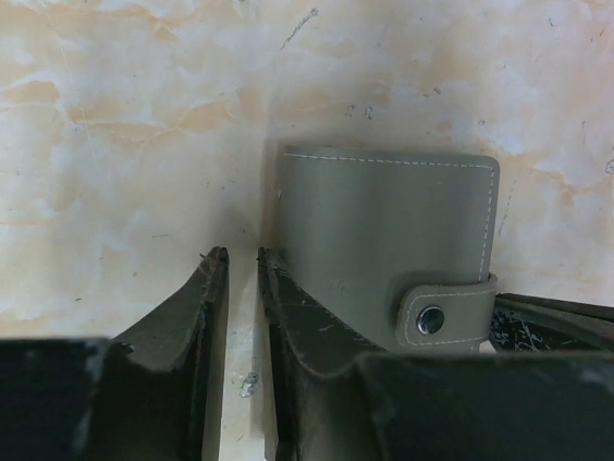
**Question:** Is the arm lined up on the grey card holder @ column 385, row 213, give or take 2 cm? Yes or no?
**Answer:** No.

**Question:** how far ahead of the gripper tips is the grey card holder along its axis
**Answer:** 1.1 cm.

